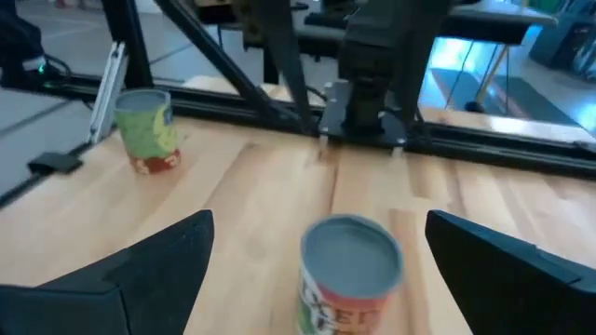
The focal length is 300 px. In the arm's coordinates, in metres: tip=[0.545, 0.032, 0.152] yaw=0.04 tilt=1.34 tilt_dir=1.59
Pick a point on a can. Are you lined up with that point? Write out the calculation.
Can: pixel (352, 259)
Spot straight below the gripper: below the image
Gap right in the image ≈ 0.030 m
Gap up in the image ≈ 0.046 m
Image right, in the arm's axes = (cos(yaw), sin(yaw)) = (cos(0.04), sin(0.04)) = (0.999, 0.040)
Image up, in the arm's axes = (-sin(yaw), cos(yaw)) = (-0.040, 0.999)
Move = gap right × image right + gap up × image up = 0.030 × (0.999, 0.040) + 0.046 × (-0.040, 0.999) = (0.028, 0.047) m
New position = tip + move = (0.545, 0.032) + (0.028, 0.047) = (0.573, 0.079) m
Distance to move = √(0.028² + 0.047²) = 0.055 m
Lined up (within 0.02 m)? 0.055 ≥ 0.02, so no
